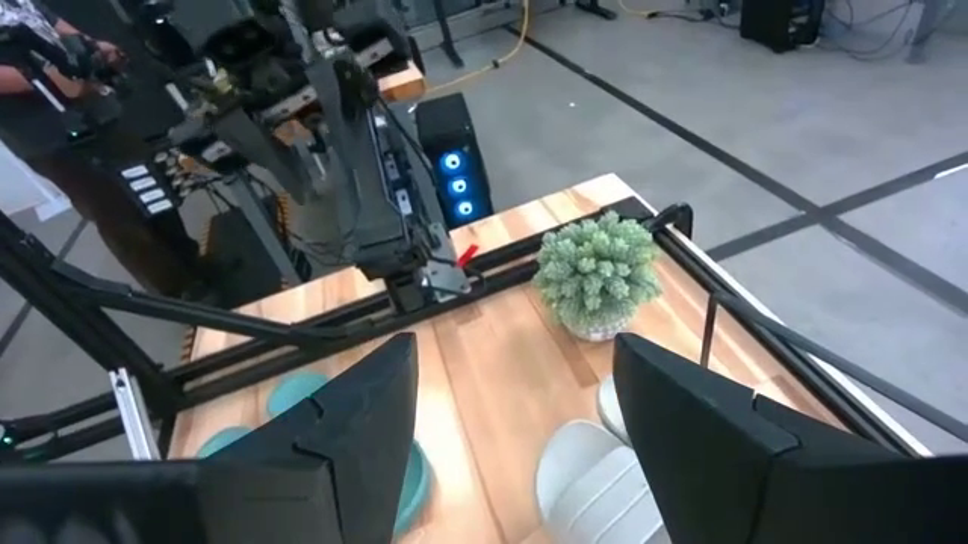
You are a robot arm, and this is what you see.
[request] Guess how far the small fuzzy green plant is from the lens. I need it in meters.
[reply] 0.535 m
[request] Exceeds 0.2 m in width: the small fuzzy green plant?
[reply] No
